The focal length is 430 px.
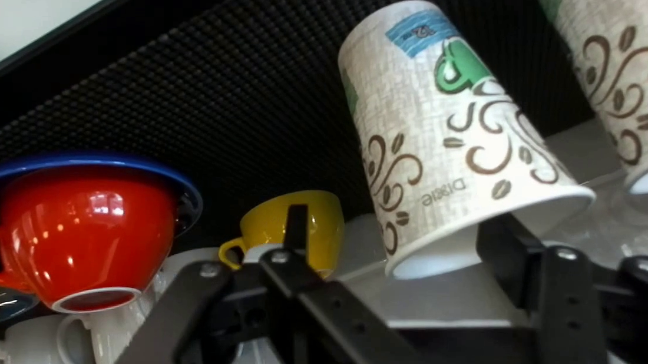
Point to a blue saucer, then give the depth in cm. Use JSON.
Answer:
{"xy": [73, 159], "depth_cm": 20.0}

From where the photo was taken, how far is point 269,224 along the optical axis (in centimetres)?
35.6

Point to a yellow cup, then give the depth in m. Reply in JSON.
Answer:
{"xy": [264, 222], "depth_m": 0.357}

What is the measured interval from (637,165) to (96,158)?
0.737 feet

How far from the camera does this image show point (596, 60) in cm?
16.2

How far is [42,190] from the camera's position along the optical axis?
21.4 cm

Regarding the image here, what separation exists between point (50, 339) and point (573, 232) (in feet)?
1.68

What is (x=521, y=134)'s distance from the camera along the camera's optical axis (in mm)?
161

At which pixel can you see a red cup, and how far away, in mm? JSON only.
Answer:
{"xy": [88, 234], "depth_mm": 218}

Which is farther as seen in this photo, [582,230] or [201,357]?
[582,230]

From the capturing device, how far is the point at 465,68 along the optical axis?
0.18 metres

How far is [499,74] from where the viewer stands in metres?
0.28

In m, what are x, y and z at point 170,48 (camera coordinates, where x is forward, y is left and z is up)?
(0.185, 0.066, 0.058)

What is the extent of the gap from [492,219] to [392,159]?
0.142 ft

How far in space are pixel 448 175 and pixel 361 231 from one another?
0.954 ft

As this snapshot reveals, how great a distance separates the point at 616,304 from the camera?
11.6 cm

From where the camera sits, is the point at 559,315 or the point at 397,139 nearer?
the point at 559,315

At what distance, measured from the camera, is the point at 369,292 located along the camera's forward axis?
16.68 inches

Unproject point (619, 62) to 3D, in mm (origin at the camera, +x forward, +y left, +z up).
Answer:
(152, -103, 42)

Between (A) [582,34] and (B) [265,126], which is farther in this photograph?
(B) [265,126]
